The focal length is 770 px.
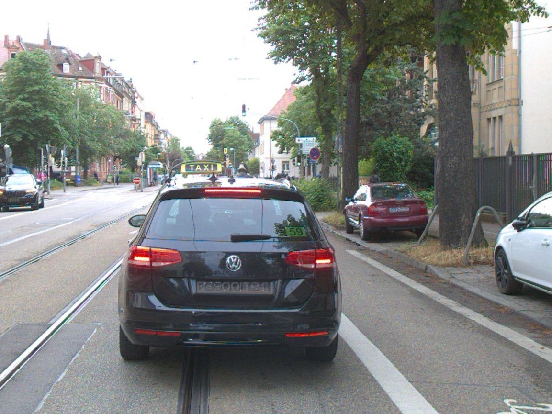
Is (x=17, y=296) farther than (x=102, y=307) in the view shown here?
Yes

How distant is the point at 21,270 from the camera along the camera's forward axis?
1244 cm

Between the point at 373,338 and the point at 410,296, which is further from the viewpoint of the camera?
the point at 410,296

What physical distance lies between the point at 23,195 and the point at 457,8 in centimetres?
2573

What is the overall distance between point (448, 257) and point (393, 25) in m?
13.2

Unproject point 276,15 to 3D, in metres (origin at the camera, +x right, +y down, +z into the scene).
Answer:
(0.00, -8.10, 33.98)

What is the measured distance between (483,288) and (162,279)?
7029mm

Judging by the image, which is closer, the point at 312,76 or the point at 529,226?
the point at 529,226

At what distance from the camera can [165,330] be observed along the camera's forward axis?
18.0 ft

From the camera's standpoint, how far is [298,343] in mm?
5483

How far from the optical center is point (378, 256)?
1607 cm

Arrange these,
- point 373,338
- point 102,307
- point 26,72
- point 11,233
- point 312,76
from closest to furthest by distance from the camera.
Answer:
point 373,338
point 102,307
point 11,233
point 312,76
point 26,72

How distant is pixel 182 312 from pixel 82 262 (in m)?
8.39

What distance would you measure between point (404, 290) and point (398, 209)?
8.64 metres

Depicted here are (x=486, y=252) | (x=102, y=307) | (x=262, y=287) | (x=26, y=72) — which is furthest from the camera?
(x=26, y=72)

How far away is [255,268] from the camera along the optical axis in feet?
17.3

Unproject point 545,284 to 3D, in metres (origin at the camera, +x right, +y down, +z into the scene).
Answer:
(3.25, 0.89, 9.59)

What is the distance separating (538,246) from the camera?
31.9ft

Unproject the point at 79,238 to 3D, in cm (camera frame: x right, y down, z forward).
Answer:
(-478, 74, 1865)

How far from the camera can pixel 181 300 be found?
552cm

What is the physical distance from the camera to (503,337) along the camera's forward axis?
7.98 metres

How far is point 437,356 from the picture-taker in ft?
23.3

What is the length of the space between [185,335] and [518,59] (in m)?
36.1
